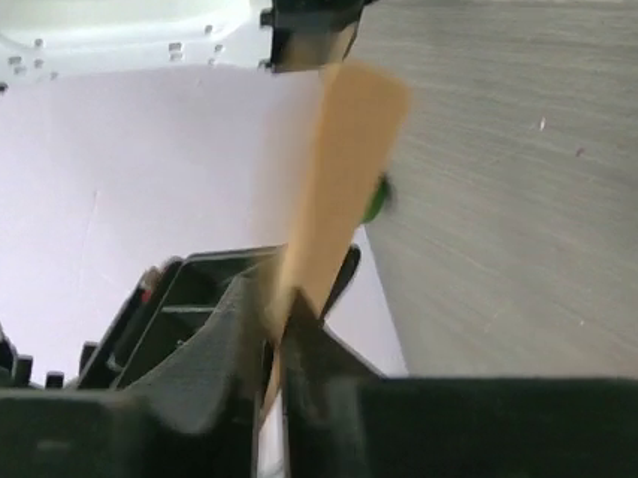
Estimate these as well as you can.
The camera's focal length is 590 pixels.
Of pixel column 366, row 35 and pixel column 111, row 2, the one sitting further away is pixel column 366, row 35.
The estimated depth of pixel column 359, row 60 from the camera is sixty-three centimetres.
Relative to pixel column 323, row 366, pixel column 490, row 3 is further back by thirty-four centimetres.
The distance from the camera to pixel column 295, row 2 comes out to thirty-eight centimetres.
Pixel column 132, row 53 lies at roughly thirty-eight centimetres from the camera.
